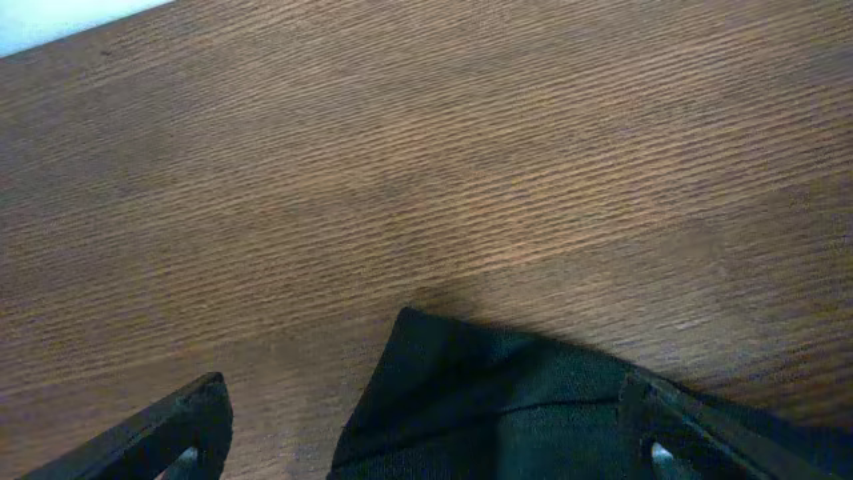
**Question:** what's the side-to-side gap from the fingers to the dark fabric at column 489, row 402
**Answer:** Right: 0.021 meters.

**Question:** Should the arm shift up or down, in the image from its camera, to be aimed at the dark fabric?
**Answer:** Down.

